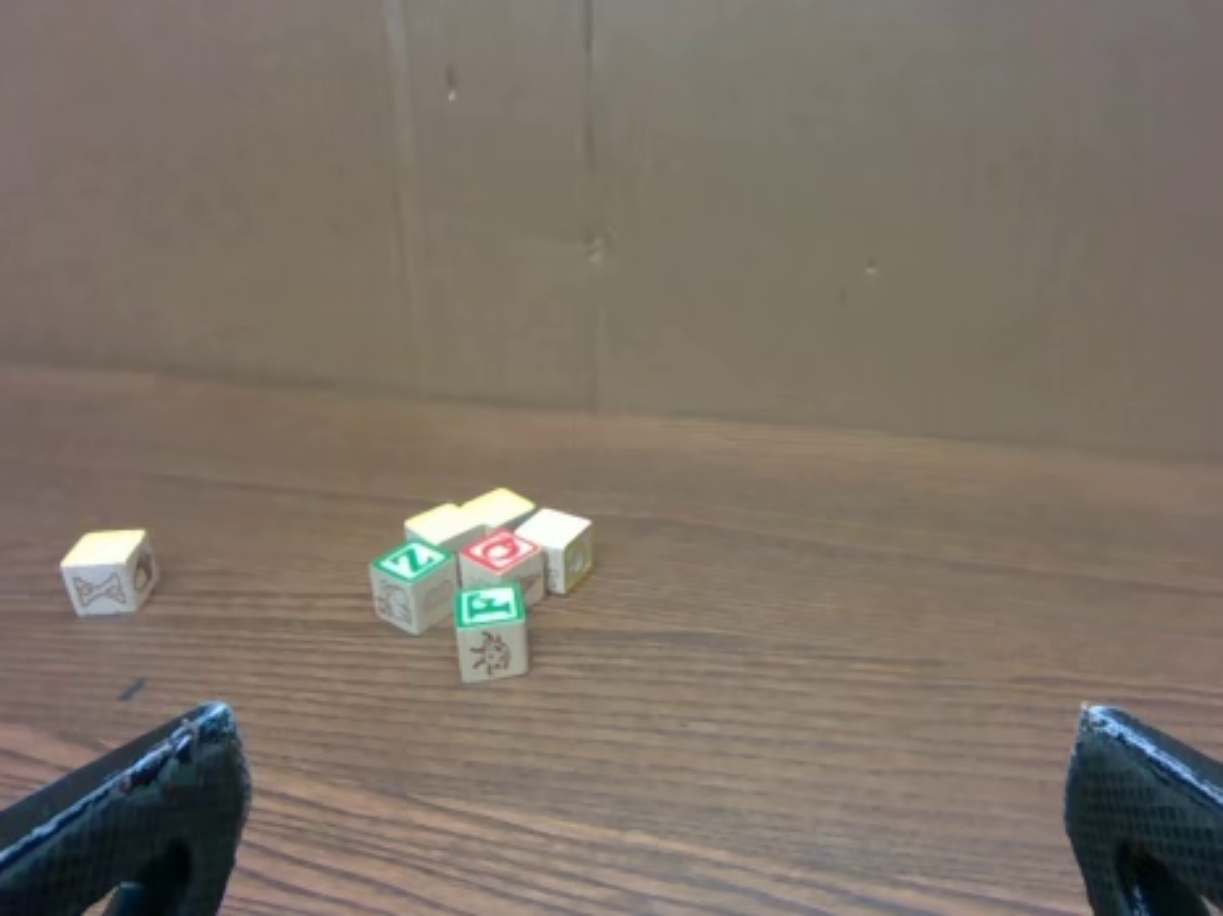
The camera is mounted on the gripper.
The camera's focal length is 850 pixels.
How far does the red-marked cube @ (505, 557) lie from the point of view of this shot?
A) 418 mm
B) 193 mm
A) 418 mm
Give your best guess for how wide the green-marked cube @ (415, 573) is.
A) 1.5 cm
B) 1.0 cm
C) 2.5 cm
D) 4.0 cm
D) 4.0 cm
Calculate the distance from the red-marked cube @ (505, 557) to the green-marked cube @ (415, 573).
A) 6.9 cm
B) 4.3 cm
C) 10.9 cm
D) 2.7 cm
B) 4.3 cm
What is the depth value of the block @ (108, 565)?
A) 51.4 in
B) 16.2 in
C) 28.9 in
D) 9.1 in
B) 16.2 in
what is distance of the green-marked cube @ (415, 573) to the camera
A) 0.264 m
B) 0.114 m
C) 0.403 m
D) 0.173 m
C) 0.403 m
